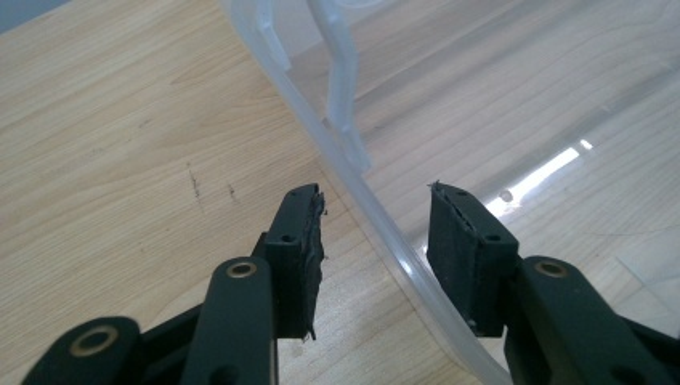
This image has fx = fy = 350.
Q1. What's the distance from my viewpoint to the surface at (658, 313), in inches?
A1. 6.0 inches

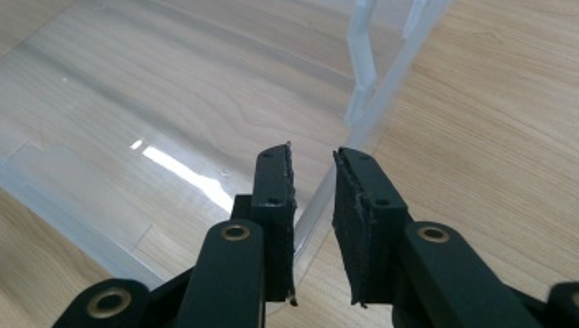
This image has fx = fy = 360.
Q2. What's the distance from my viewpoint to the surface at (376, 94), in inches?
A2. 10.0 inches

